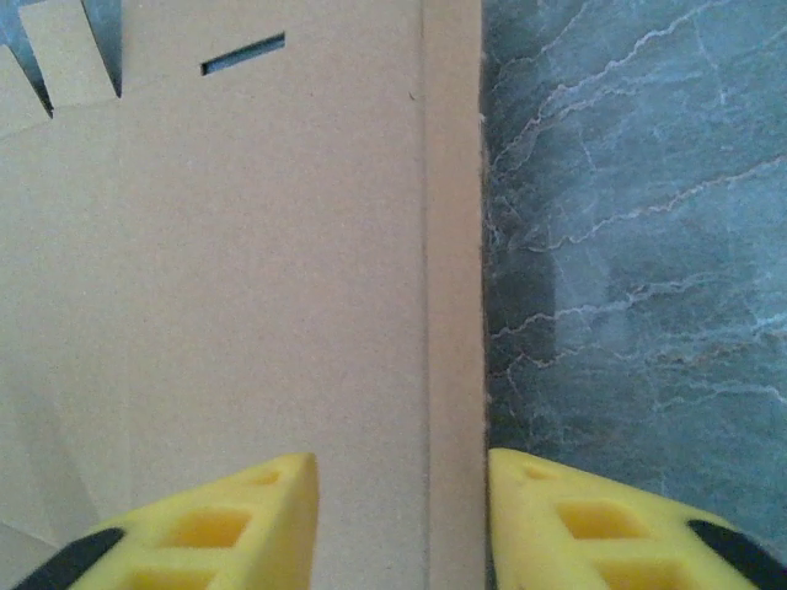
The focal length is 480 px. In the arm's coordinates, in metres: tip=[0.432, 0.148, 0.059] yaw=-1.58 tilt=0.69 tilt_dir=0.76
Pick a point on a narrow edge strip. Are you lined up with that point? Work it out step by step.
Narrow edge strip: pixel (456, 245)
Where the gripper would land if lowered straight down: (468, 430)
Error right in the picture ≈ -0.002 m
Error up in the picture ≈ 0.048 m
Picture right, in the arm's axes = (cos(yaw), sin(yaw)) = (cos(-1.58), sin(-1.58)) = (-0.009, -1.000)
Picture up, in the arm's axes = (-sin(yaw), cos(yaw)) = (1.000, -0.009)
Move = error right * picture right + error up * picture up = -0.002 * (-0.009, -1.000) + 0.048 * (1.000, -0.009) = (0.048, 0.002) m
Target = tip + move = (0.432, 0.148) + (0.048, 0.002) = (0.480, 0.150) m
Distance to move = sqrt(0.048^2 + 0.002^2) = 0.048 m
Lined up (within 0.02 m)? 0.048 >= 0.02, so no
